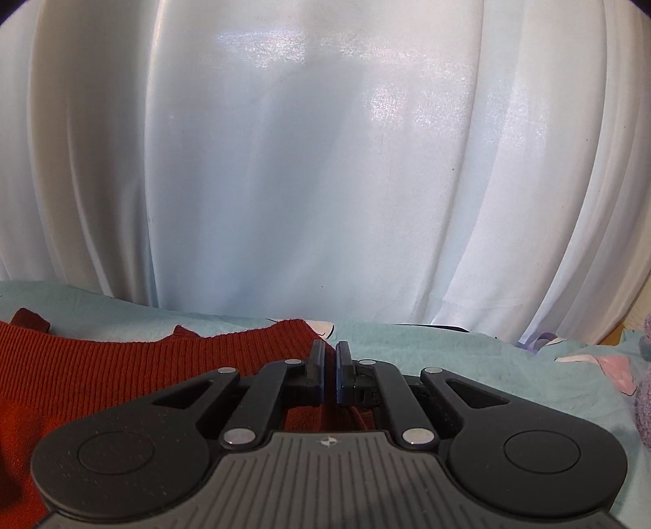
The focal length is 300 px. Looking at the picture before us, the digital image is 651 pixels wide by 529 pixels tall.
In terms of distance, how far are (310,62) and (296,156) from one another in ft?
0.302

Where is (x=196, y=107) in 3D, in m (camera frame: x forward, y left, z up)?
(0.229, 0.124, 0.150)

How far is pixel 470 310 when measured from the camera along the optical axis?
36.6 cm

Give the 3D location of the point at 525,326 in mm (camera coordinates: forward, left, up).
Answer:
(373, -288, -83)

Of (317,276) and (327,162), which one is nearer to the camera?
(327,162)

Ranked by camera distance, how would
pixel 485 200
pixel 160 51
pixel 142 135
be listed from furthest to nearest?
pixel 485 200 → pixel 142 135 → pixel 160 51

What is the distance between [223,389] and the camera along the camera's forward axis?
0.073 meters

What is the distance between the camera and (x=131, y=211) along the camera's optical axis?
276 mm

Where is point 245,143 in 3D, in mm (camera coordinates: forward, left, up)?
(256, 80, 118)

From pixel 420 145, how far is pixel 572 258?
27.2cm

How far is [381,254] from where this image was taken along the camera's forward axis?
33.1 cm

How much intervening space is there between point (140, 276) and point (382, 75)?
346mm

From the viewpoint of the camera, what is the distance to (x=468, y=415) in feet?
0.194

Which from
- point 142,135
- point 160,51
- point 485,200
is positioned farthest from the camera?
point 485,200

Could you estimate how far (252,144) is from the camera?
0.257 m

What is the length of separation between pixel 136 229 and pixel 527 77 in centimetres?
46.1

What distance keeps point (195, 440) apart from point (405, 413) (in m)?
0.047

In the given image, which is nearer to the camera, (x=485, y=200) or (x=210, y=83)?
(x=210, y=83)

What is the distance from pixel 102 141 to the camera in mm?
226

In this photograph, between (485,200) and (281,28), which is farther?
(485,200)

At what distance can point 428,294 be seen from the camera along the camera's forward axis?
1.187 feet

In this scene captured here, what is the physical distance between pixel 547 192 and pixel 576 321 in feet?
0.875

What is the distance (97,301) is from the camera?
297 mm
